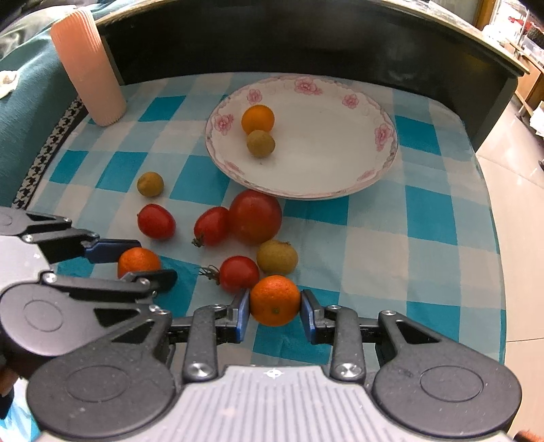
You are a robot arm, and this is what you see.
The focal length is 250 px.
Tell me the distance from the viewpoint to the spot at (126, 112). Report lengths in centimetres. ~30.1 cm
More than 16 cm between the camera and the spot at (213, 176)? yep
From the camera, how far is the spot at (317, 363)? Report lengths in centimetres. ~16.4 cm
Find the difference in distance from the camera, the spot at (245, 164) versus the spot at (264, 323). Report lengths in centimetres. ~9.1 cm
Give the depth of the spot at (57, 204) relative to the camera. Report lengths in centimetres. ~23.4 cm
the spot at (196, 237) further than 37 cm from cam nope
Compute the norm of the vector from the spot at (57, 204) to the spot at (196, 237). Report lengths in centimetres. ~22.2 cm
